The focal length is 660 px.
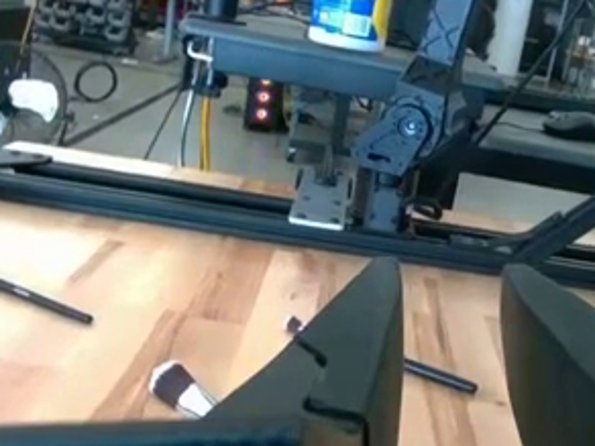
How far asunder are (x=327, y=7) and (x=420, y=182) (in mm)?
277

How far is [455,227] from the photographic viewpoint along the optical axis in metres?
0.647

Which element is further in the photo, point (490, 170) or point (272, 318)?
point (490, 170)

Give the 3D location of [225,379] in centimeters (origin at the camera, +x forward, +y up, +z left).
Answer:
(40.2, -9.0, 4.0)

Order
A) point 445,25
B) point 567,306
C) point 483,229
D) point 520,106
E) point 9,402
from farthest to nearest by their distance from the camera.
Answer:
1. point 520,106
2. point 483,229
3. point 445,25
4. point 9,402
5. point 567,306

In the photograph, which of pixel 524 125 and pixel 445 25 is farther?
pixel 524 125

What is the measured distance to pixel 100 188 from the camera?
0.634m

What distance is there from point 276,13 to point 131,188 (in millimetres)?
524

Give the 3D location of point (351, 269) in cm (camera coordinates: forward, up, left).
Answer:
(57.1, -4.0, -4.8)

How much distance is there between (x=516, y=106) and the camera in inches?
44.77

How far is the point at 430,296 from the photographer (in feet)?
1.761

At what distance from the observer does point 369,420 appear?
65mm

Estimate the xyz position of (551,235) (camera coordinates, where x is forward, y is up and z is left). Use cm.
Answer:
(58.1, -1.2, -23.3)

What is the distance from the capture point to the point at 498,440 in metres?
0.370

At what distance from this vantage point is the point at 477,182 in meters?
0.941

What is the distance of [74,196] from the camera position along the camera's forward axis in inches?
24.20

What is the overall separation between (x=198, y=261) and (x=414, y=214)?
0.732 ft

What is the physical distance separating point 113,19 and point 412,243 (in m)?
4.499

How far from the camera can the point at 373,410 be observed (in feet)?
0.222

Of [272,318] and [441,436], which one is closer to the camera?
[441,436]

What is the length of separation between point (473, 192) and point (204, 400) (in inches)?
26.17

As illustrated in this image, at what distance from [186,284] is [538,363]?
441 mm

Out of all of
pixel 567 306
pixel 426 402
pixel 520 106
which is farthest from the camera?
pixel 520 106
